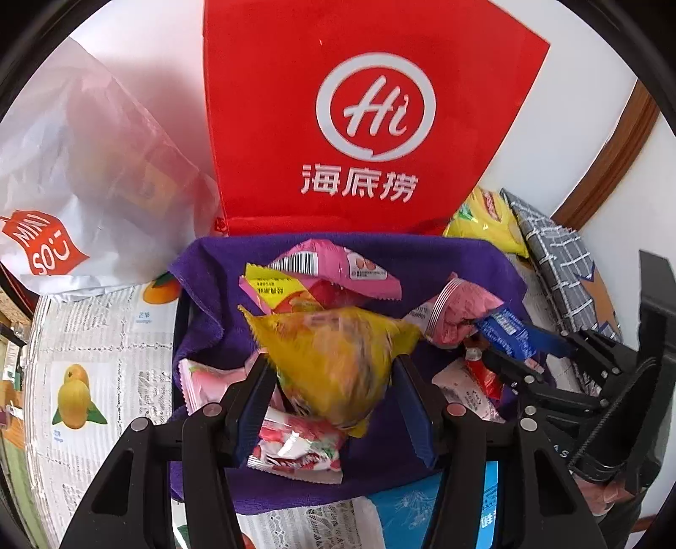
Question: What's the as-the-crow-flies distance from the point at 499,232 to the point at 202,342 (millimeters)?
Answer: I'd say 365 mm.

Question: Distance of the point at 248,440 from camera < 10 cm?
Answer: Yes.

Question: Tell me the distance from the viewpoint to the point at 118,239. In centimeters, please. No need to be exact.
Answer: 14 cm or so.

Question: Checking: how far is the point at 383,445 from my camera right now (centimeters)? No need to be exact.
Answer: Estimated at 17 cm.

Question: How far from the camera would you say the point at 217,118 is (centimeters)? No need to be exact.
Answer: 13 cm, roughly.

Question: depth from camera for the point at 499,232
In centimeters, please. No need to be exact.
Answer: I'd say 29 cm.

